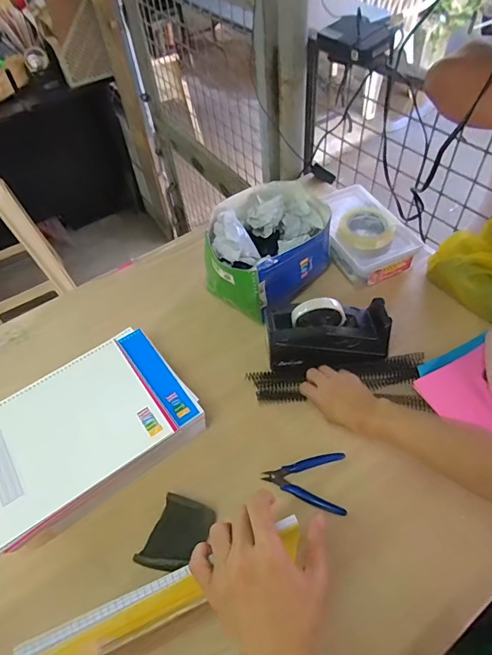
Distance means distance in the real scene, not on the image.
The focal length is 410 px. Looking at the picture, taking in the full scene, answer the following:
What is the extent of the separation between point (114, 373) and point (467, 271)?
0.64 meters

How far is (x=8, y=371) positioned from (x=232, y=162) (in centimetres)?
103.4

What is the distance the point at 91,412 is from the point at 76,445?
5.0cm

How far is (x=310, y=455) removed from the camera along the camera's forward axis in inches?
24.95

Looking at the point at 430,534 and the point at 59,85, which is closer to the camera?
the point at 430,534

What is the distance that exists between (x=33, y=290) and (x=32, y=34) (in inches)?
48.40

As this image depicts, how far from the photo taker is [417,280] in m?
0.85

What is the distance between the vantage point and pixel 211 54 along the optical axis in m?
1.20

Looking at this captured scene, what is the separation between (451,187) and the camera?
0.82m

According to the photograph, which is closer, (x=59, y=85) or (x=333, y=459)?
(x=333, y=459)

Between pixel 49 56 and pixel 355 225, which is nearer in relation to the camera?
pixel 355 225

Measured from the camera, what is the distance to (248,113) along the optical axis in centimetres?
118.7

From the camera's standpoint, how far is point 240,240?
2.567 feet

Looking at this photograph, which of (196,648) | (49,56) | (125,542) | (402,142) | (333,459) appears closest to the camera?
(196,648)

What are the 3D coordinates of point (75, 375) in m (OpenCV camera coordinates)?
(-0.265, 0.074, 0.641)

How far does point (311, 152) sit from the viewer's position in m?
1.11

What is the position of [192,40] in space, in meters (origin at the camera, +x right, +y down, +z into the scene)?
(-0.162, -0.873, 1.255)

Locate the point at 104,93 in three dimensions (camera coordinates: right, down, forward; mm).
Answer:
(-791, -1311, 2314)

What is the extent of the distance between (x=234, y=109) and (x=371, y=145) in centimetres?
50.4

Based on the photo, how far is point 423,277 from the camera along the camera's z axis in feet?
2.78

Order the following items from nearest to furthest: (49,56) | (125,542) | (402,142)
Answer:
(125,542)
(402,142)
(49,56)

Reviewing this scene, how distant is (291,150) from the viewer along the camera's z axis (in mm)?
1068

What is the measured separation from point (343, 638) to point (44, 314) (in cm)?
73.6
